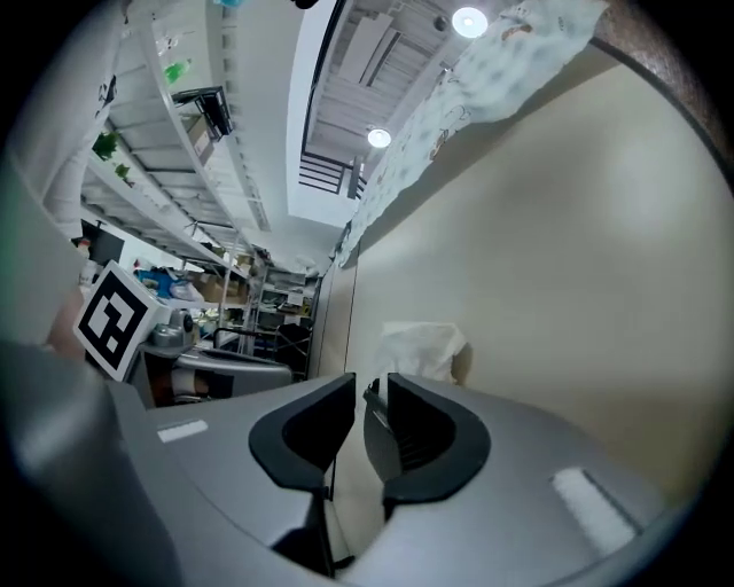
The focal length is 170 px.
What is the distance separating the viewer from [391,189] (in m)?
0.500

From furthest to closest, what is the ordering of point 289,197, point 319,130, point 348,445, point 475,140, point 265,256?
point 319,130 → point 265,256 → point 289,197 → point 348,445 → point 475,140

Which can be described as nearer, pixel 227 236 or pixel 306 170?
pixel 227 236

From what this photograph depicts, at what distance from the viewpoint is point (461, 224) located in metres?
0.240

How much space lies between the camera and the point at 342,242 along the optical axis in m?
1.378

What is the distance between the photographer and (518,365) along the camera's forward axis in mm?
132

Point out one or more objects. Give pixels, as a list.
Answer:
- roll [423,350]

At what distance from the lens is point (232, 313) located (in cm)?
223.0

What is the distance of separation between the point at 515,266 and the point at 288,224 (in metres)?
3.363

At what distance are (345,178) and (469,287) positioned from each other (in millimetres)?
3769

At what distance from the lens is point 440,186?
0.295m

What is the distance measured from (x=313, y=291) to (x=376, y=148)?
393.7 cm

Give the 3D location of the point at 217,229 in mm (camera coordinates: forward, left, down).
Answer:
(1650, 1815, -712)

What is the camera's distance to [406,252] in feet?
1.275

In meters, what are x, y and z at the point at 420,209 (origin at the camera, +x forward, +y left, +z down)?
(0.358, -0.117, -0.177)

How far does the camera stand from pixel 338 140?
351.1cm

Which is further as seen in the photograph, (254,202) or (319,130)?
(319,130)

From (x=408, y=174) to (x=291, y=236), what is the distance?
11.252 feet
